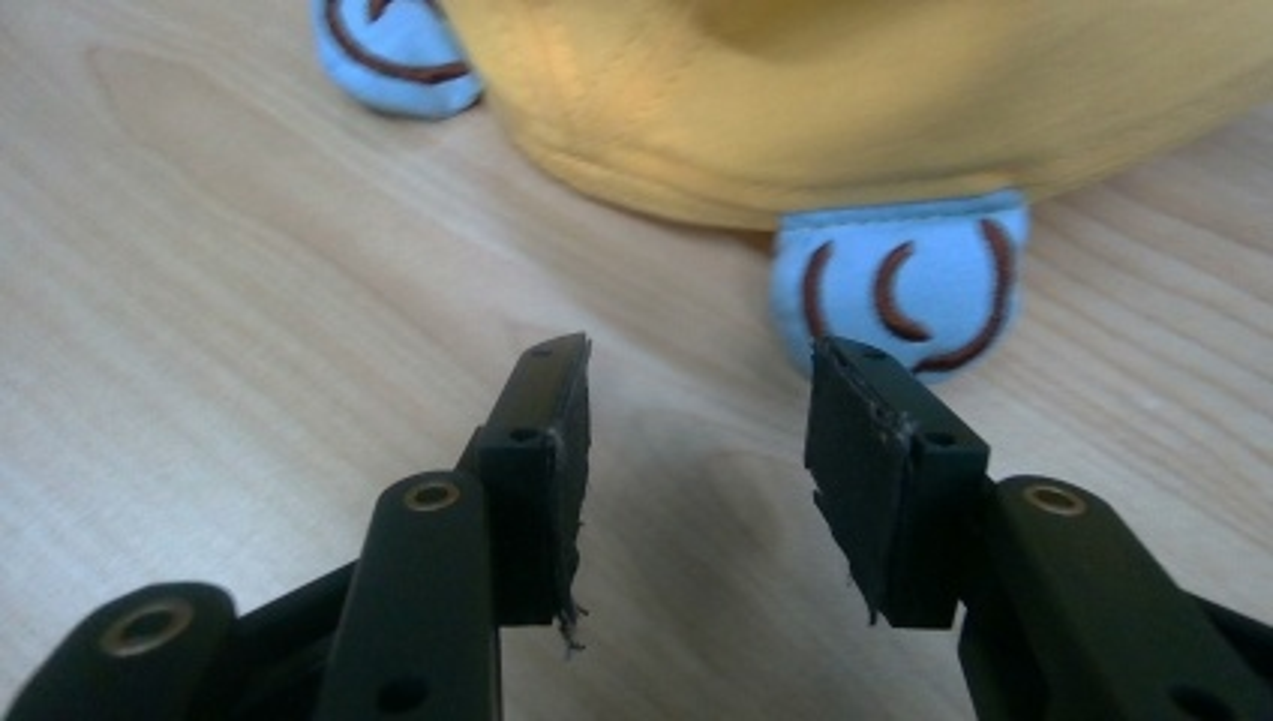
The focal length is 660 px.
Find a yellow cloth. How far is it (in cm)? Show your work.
Position in the image: (728, 112)
Edge pixels: (499, 114), (1229, 114)
Size in pixels = 1229 - 499 = 730 px
Actual size ≈ 12.5 cm
Distance = focal length * actual size / size in pixels = 660 * 12.5 / 730 = 11.3 cm
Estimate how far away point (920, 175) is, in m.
0.106
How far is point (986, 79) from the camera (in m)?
0.091
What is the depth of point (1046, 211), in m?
0.150
